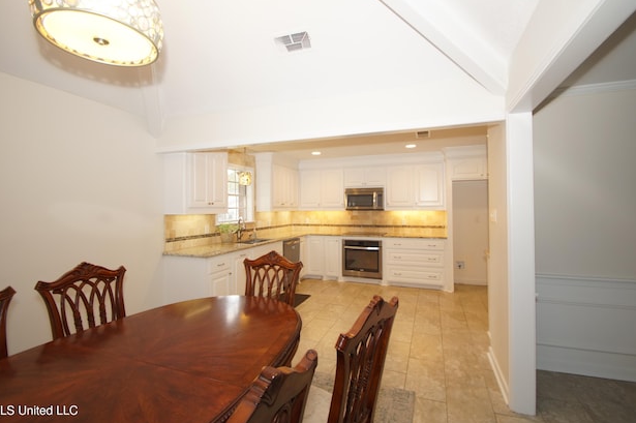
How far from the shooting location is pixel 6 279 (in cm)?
203

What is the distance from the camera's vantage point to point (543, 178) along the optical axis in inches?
92.8

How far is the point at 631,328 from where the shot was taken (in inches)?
87.0

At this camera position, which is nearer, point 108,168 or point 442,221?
point 108,168

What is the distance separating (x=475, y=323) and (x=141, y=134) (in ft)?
15.0

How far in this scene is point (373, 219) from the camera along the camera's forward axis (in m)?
5.71

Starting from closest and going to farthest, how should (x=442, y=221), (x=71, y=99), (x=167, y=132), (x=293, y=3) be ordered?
(x=293, y=3) < (x=71, y=99) < (x=167, y=132) < (x=442, y=221)

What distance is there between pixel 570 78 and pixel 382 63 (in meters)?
1.48

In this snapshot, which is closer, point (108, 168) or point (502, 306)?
point (502, 306)

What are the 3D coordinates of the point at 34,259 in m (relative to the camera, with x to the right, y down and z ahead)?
(-2.29, 0.38, 2.19)

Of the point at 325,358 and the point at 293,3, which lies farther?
the point at 325,358

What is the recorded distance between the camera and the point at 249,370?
3.57ft

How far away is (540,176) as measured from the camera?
236cm

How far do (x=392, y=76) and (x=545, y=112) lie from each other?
140cm

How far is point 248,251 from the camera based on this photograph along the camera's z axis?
151 inches

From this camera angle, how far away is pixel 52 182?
2287 millimetres

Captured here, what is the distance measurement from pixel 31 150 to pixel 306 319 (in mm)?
3170

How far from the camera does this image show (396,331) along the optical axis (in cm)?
319

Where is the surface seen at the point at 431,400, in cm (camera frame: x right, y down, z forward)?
(86, 144, 204)

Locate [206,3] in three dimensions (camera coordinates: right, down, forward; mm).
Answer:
(-855, -1594, 2054)

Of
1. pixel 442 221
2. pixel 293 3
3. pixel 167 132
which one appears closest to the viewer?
pixel 293 3

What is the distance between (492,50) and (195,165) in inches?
125

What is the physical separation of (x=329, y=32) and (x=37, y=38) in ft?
7.13
